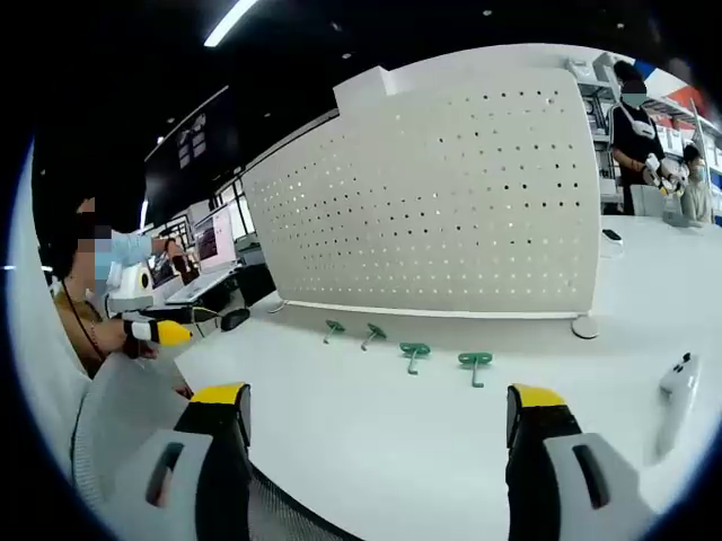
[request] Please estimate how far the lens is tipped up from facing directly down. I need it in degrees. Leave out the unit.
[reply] 72
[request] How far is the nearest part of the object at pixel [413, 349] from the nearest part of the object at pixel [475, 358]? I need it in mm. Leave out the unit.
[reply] 49
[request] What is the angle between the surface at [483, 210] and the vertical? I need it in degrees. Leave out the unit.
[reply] 0
